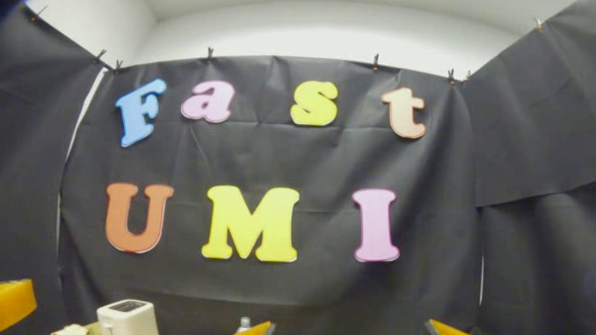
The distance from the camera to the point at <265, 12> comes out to 186.0 cm.
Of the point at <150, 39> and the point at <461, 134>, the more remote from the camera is the point at <150, 39>.
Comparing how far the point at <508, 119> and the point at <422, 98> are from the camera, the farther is the point at <422, 98>.
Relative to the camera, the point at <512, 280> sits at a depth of 66.8 cm.
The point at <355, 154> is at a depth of 112.9 cm.
